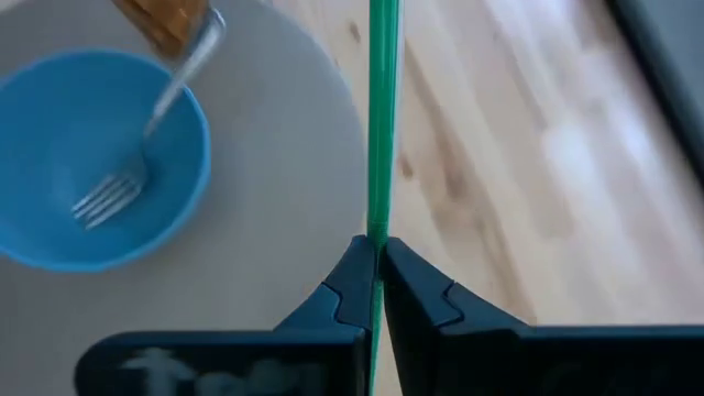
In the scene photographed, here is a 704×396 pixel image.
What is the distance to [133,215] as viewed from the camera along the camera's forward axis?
280mm

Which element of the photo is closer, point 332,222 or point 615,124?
point 332,222

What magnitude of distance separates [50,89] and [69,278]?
0.464ft

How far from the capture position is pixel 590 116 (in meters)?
0.36

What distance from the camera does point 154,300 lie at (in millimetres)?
279

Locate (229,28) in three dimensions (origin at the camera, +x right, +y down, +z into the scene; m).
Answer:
(-0.114, -0.158, 0.335)

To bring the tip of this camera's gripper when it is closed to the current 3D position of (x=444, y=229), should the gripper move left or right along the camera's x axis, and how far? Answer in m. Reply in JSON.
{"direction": "right", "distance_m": 0.073}

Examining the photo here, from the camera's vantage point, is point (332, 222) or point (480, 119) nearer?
point (332, 222)

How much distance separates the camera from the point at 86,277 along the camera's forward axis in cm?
27.7

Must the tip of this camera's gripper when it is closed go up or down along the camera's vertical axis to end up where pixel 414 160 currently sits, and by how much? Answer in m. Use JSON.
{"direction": "up", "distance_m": 0.051}

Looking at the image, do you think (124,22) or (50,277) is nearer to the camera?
(50,277)

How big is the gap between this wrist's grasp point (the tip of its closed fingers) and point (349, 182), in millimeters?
209

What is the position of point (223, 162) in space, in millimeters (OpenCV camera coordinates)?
(-109, -29, 308)

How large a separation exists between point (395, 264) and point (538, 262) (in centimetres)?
28.7

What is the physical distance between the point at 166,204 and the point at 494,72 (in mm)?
326

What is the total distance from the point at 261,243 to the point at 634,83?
410 millimetres

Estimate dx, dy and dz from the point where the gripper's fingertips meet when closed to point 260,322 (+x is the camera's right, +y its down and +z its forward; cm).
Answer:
(-8.2, 8.2, 17.6)

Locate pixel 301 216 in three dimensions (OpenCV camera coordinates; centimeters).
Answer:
(-4.1, 1.7, 30.6)

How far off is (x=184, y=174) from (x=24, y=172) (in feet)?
0.34

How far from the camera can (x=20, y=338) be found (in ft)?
0.86

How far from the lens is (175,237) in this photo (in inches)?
11.46

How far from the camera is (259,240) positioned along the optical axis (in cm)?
29.8

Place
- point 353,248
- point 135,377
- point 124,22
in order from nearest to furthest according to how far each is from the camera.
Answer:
point 135,377 < point 353,248 < point 124,22

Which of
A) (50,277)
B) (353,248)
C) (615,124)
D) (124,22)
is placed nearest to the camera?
(353,248)

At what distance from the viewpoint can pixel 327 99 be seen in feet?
1.08

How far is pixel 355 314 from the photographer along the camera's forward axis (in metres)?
0.06

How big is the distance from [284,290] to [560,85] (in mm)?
335
